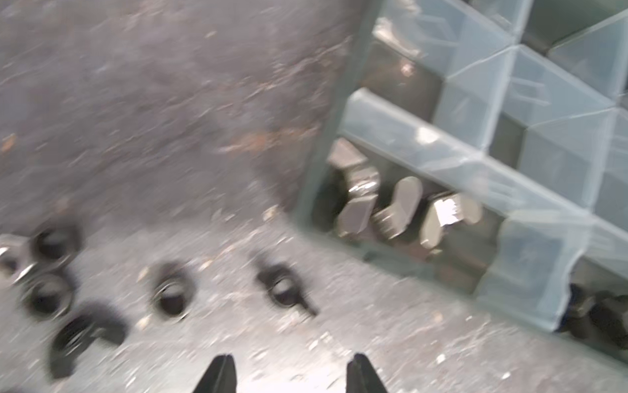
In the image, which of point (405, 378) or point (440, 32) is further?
point (405, 378)

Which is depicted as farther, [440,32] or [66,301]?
[440,32]

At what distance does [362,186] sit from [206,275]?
0.102 meters

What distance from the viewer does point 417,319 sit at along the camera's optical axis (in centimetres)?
22.5

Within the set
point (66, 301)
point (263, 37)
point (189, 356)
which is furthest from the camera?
point (263, 37)

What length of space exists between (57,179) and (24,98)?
0.141 ft

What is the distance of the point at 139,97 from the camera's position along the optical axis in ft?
0.583

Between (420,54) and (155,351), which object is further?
(420,54)

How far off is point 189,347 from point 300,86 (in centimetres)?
15.7

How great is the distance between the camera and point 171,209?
7.11 inches

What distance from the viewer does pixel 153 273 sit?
176mm

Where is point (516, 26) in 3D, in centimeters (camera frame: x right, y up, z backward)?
(10.6, 8.4, -18.4)

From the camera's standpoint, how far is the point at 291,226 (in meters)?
0.202

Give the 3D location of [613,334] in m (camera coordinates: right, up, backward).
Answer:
(0.213, -0.092, -0.261)

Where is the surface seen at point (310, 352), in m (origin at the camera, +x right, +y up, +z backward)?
(-0.003, -0.087, -0.202)

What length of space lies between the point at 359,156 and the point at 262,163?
6.0cm

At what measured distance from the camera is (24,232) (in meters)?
0.158

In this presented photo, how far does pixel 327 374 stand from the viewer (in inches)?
8.06

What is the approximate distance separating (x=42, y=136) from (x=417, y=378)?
0.842 feet

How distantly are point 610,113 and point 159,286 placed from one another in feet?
0.891

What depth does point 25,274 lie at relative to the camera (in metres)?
0.157

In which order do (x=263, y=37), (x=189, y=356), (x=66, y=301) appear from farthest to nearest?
(x=263, y=37) → (x=189, y=356) → (x=66, y=301)

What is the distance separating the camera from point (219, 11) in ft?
0.635
